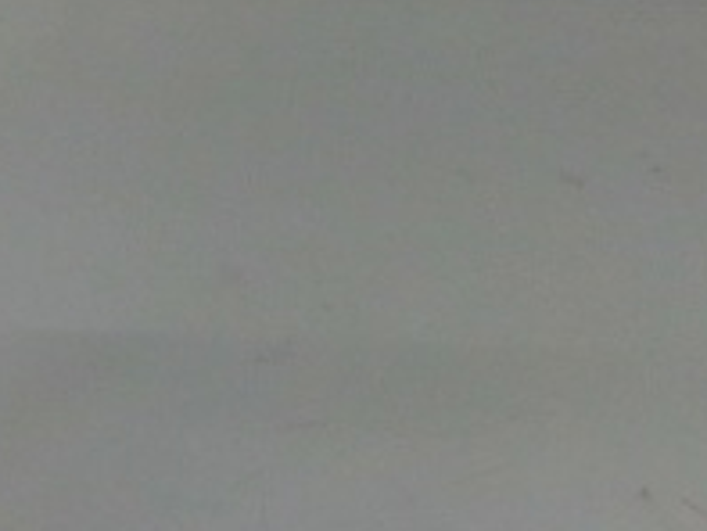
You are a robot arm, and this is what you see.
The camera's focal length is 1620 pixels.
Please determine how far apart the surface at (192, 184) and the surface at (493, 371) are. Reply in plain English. 15 cm or so.
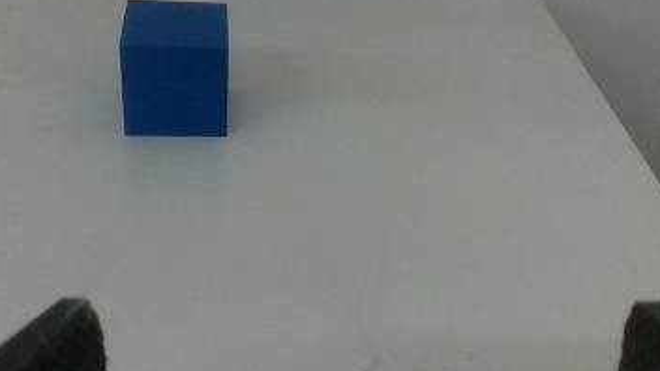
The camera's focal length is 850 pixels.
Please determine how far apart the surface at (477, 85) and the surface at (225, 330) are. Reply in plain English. 26 cm or so.
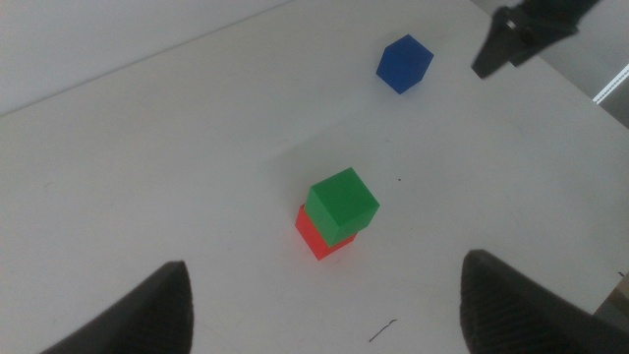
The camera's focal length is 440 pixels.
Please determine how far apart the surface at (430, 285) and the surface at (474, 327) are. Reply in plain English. 41 cm or so.
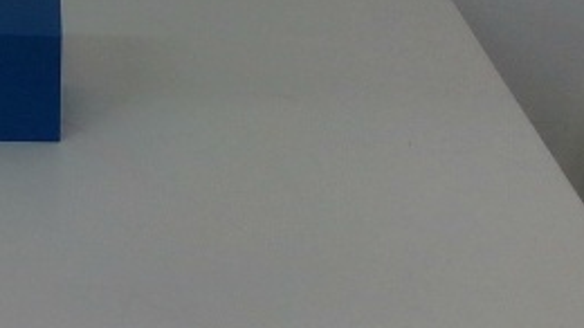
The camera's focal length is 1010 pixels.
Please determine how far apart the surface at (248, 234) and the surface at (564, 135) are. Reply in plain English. 44 cm or so.
